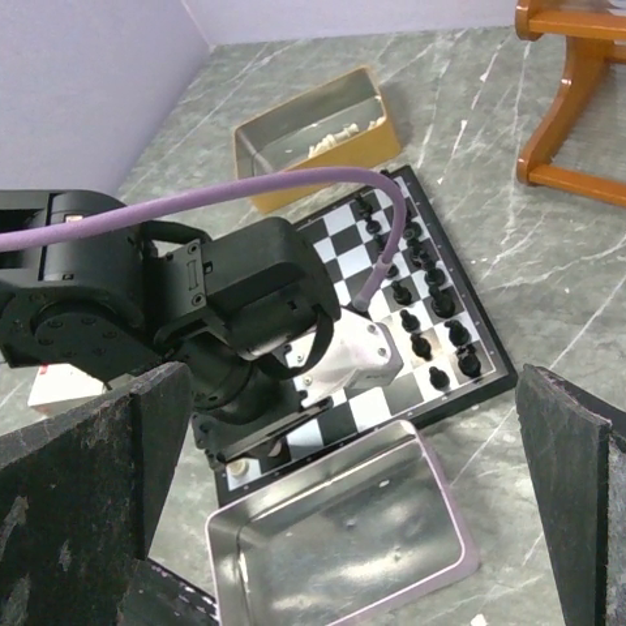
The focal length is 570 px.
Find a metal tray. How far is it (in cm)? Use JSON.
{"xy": [346, 540], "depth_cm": 45.5}
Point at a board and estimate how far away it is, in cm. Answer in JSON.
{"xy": [411, 401], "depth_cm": 48.0}
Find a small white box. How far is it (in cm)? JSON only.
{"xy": [65, 387], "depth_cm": 61.7}
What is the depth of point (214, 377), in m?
0.34
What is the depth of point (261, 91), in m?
0.82
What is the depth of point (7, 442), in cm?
9.2
